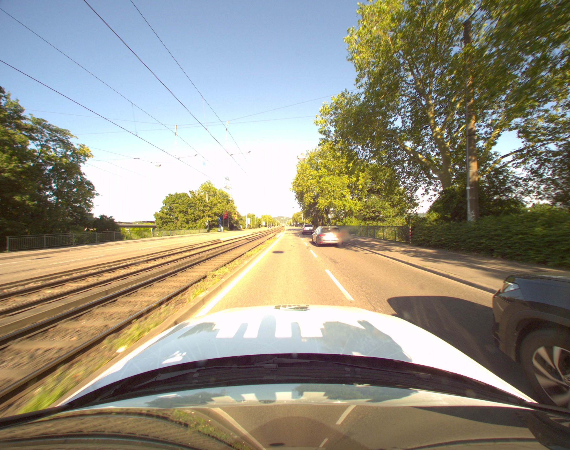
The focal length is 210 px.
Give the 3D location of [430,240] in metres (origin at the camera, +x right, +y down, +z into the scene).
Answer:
(8.13, 0.94, 12.23)

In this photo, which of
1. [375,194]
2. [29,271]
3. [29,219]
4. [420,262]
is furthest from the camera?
[375,194]

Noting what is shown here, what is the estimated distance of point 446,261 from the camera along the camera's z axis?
7.76 meters

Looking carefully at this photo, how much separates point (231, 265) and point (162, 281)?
8.69 ft

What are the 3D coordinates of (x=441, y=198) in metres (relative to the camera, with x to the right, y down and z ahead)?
(8.79, -1.42, 12.30)

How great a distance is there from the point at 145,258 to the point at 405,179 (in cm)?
2210

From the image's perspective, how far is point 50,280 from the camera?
7193mm

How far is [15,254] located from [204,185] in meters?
52.8

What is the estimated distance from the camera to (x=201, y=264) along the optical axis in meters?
10.0

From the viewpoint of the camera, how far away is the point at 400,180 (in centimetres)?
2117

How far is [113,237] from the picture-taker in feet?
86.1

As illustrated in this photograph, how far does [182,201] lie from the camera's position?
2168 inches

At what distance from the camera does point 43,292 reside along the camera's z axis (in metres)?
6.11

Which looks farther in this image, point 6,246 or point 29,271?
point 6,246

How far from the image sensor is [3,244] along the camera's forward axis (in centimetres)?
1910

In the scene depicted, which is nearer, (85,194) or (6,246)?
(6,246)

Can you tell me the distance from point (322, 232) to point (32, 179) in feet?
81.1

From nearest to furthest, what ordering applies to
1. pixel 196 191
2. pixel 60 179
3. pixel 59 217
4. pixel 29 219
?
pixel 29 219 < pixel 59 217 < pixel 60 179 < pixel 196 191

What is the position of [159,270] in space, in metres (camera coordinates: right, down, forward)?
(-4.86, 1.73, 7.99)

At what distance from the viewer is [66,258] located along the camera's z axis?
12690mm

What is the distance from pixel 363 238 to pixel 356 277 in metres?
14.1

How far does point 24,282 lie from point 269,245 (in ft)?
37.4
